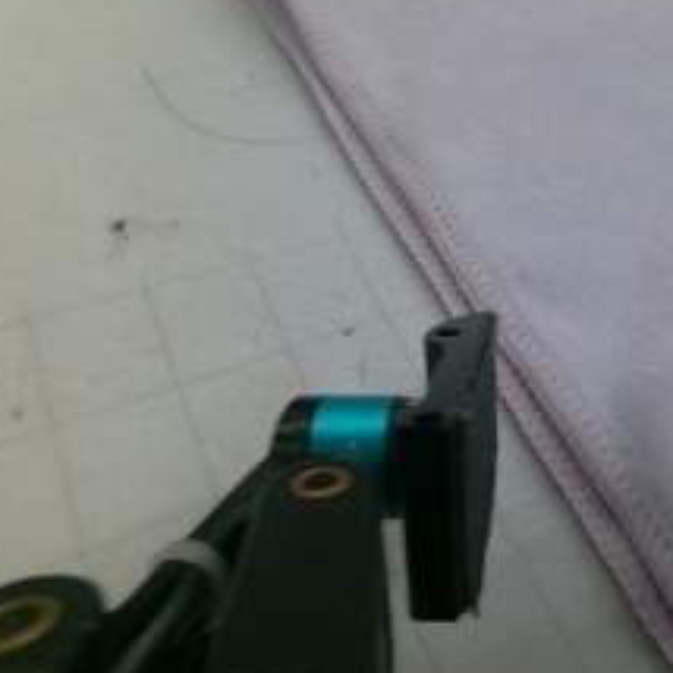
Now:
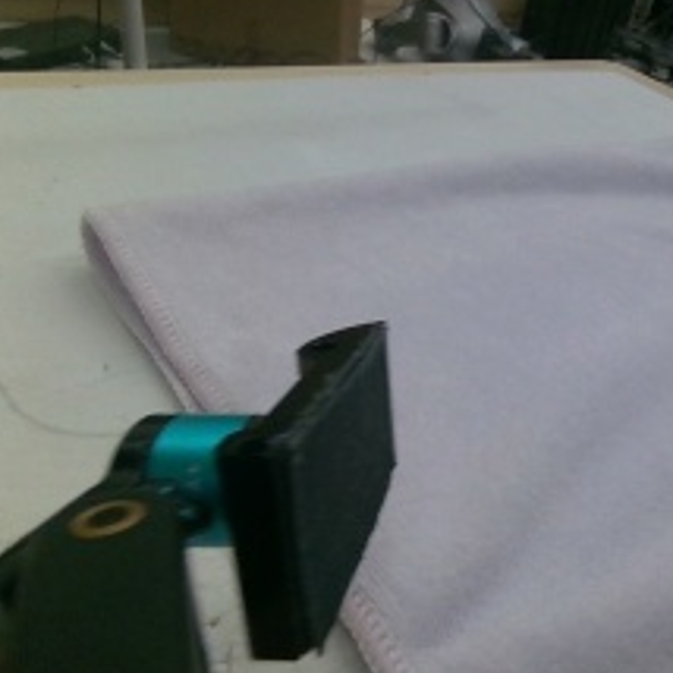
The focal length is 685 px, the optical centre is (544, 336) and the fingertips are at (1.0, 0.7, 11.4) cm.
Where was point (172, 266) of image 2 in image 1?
out of view
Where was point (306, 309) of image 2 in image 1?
[464, 41]
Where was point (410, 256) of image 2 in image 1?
[578, 0]
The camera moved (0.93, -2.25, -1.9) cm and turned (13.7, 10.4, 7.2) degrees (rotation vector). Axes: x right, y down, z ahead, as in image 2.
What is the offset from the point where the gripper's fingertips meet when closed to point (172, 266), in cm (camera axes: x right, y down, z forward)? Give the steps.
In image 1: out of view, so can't triangulate
Depth by eye ≈ 22.6 cm
Right of the camera = (x - centre x) × depth / focal length = (172 - 544) × 22.6 / 685 = -12.3 cm
Down from the camera = (y - centre y) × depth / focal length = (266 - 336) × 22.6 / 685 = -2.3 cm
Offset = (right, down, depth) - fingertips = (-12.3, -2.3, 22.6) - (1.0, 0.7, 11.4) = (-13.3, -3.0, 11.2) cm
Is that point where the fingertips would close? no
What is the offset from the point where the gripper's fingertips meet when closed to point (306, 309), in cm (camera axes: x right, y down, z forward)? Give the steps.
In image 1: (464, 41)
Lens distortion: small
Corrected for the turn = (464, 41) rotated by (-13.7, -10.4, -7.2) degrees = (318, 232)
Parallax in y = 232 - 309 = -77 px
Pixels from centre = 232 - 336 = -104 px
Depth = (focal length × move down - pixels from centre × move ahead) / parallax = (685 × (-2.25) - (-104) × (-1.9)) / (-77) = (-1541.25 - 197.6) / (-77) = -1738.85 / (-77) = 22.6 cm
Right of the camera = (x - centre x) × depth / focal length = (306 - 544) × 22.6 / 685 = -7.9 cm
Down from the camera = (y - centre y) × depth / focal length = (309 - 336) × 22.6 / 685 = -0.9 cm
Offset = (right, down, depth) - fingertips = (-7.9, -0.9, 22.6) - (1.0, 0.7, 11.4) = (-8.9, -1.6, 11.2) cm
Is that point where the fingertips would close? no
